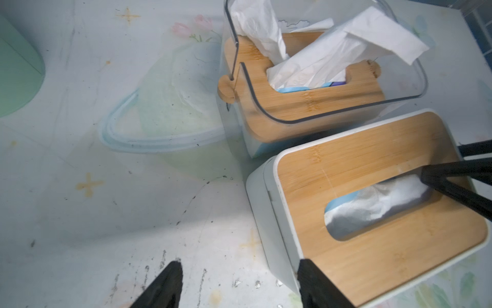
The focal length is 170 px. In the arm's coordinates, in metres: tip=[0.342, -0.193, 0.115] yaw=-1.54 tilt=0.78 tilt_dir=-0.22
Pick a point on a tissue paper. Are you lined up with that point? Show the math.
Tissue paper: at (371, 36)
Going straight down, the gripper lands at: (218, 239)
Offset right in the image: about 0.090 m
Offset up in the image: about 0.138 m
Image right, in the arm's axes = (cos(yaw), sin(yaw)) = (cos(-1.54), sin(-1.54)) = (0.031, -1.000)
Image up, in the arm's axes = (-sin(yaw), cos(yaw)) = (1.000, 0.031)
Move = offset right * image right + offset up * image up = 0.090 * (0.031, -1.000) + 0.138 * (1.000, 0.031) = (0.141, -0.086) m
Target = tip + move = (0.342, -0.193) + (0.141, -0.086) = (0.483, -0.279) m
Distance to move = sqrt(0.141^2 + (-0.086)^2) = 0.165 m
Lined up (within 0.02 m)? 0.165 >= 0.02, so no
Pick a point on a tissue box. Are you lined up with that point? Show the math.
Tissue box: at (407, 247)
Going straight down, the gripper lands at: (218, 239)
Offset right in the image: about 0.150 m
Offset up in the image: about -0.002 m
Image right, in the arm's axes = (cos(yaw), sin(yaw)) = (cos(-1.54), sin(-1.54)) = (0.031, -1.000)
Image up, in the arm's axes = (-sin(yaw), cos(yaw)) = (1.000, 0.031)
Move = offset right * image right + offset up * image up = 0.150 * (0.031, -1.000) + (-0.002) * (1.000, 0.031) = (0.003, -0.150) m
Target = tip + move = (0.342, -0.193) + (0.003, -0.150) = (0.345, -0.343) m
Distance to move = sqrt(0.003^2 + (-0.150)^2) = 0.150 m
Lined up (within 0.02 m)? 0.150 >= 0.02, so no
